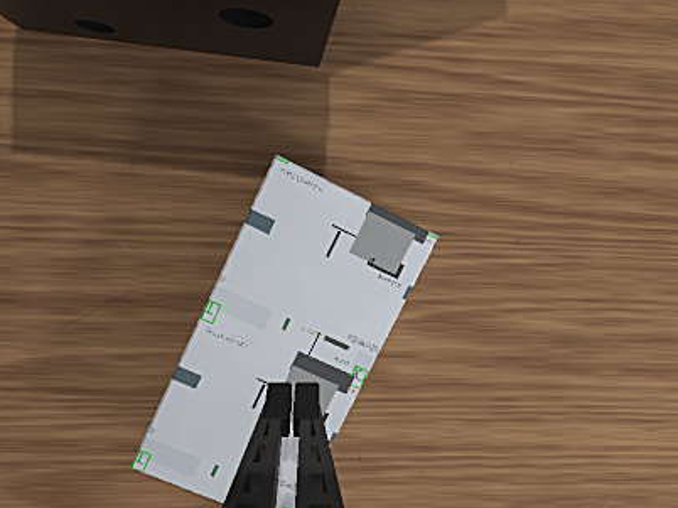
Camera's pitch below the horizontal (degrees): 81 deg
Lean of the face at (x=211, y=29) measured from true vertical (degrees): 0 deg
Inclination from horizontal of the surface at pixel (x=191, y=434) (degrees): 0 deg
